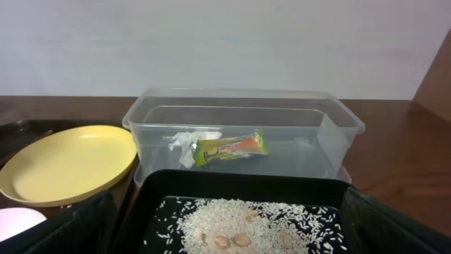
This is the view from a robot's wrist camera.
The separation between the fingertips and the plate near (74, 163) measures thirty-seven centimetres.
